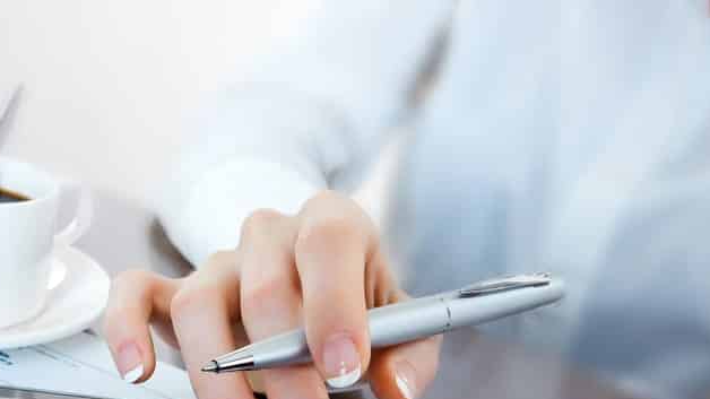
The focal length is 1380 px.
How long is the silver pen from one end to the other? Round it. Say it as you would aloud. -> Fourteen centimetres.
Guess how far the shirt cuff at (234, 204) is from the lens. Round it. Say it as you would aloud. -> Sixty-eight centimetres.
